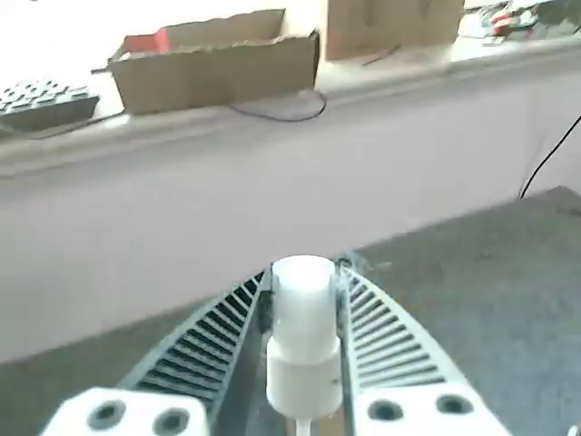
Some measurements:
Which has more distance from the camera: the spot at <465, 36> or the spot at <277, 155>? the spot at <465, 36>
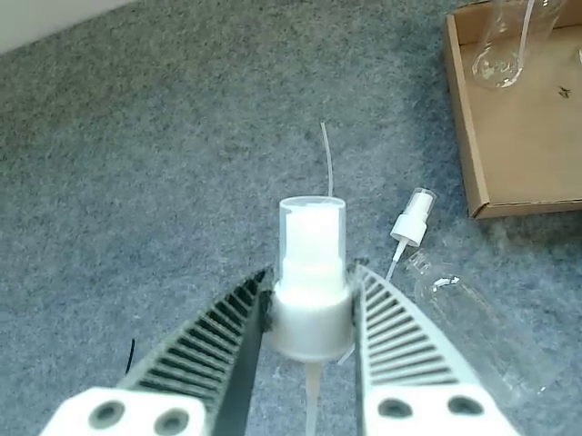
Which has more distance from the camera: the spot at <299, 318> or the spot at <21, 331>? the spot at <21, 331>
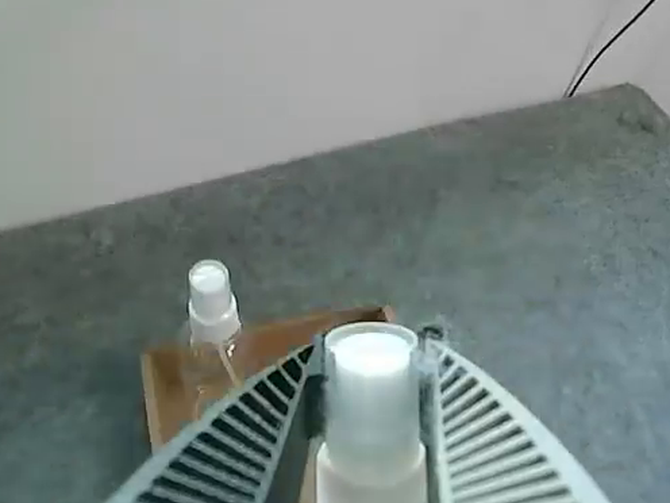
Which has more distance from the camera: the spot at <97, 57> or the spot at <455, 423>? the spot at <97, 57>
